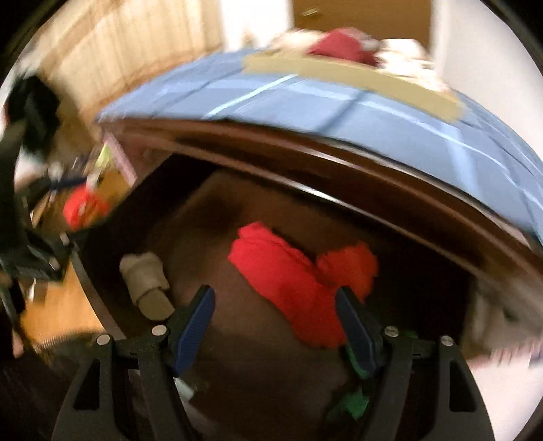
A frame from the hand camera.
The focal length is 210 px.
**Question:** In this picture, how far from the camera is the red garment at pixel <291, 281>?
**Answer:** 19.5 cm.

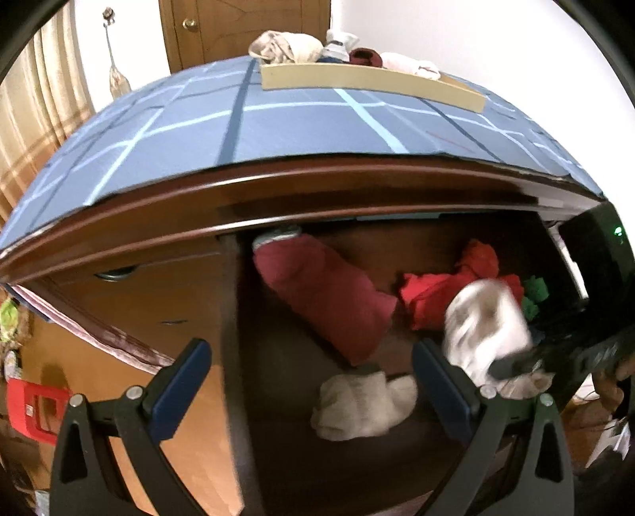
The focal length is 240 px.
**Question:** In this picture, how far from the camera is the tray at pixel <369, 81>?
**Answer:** 20.4 cm.

